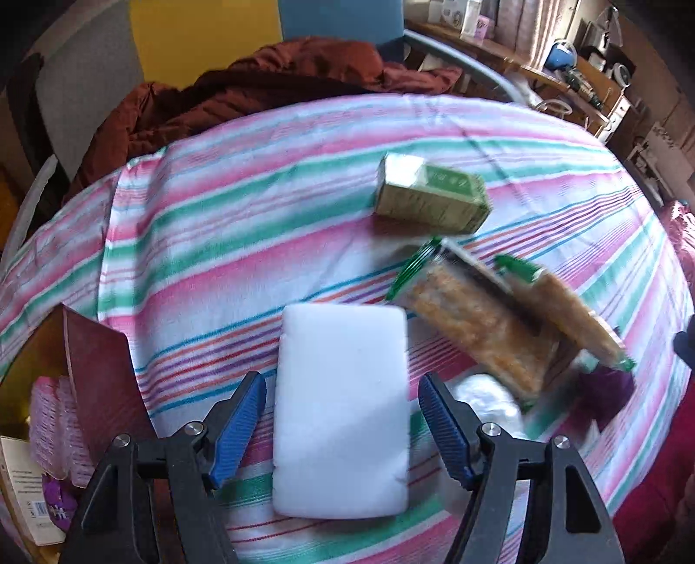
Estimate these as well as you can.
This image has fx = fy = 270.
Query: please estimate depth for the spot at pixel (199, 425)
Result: In camera coordinates, the spot at pixel (199, 425) has a depth of 73 mm.
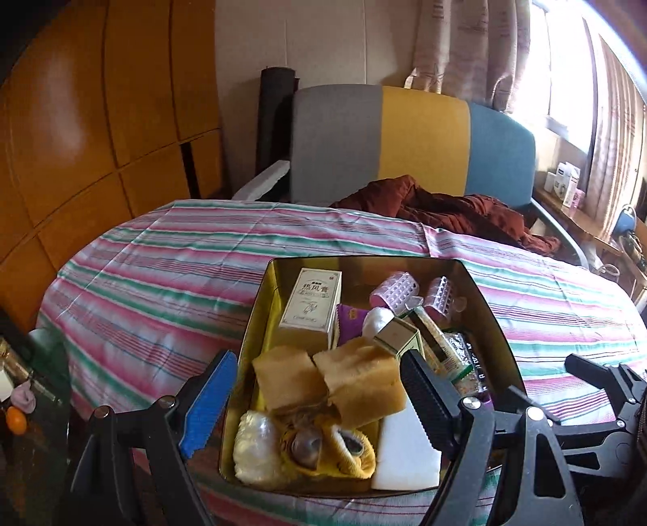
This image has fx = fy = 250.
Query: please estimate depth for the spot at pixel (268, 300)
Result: In camera coordinates, the spot at pixel (268, 300) has a depth of 312 mm.
